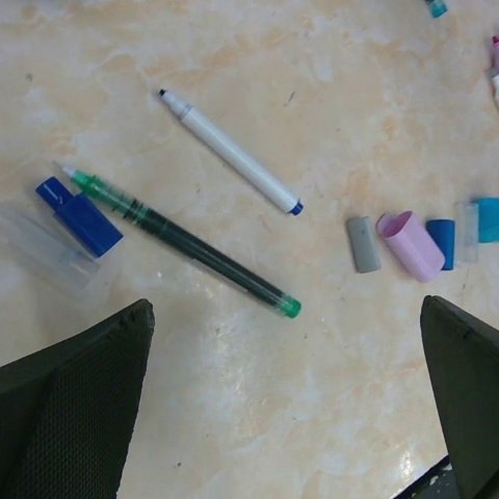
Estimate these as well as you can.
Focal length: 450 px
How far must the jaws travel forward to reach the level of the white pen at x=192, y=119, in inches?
Approx. 3.8 in.
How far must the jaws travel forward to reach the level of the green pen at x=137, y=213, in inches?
Approx. 1.8 in.
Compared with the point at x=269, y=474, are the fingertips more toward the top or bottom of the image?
The fingertips are closer to the top edge than the point at x=269, y=474.
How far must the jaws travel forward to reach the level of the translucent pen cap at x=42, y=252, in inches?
Approx. 1.0 in.
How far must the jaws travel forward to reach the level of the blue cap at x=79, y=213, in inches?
Approx. 1.4 in.
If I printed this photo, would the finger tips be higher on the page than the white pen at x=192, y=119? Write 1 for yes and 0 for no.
0.
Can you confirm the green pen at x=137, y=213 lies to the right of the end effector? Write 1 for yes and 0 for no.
0
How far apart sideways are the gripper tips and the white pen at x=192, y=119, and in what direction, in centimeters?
4.4 cm to the left, more or less.
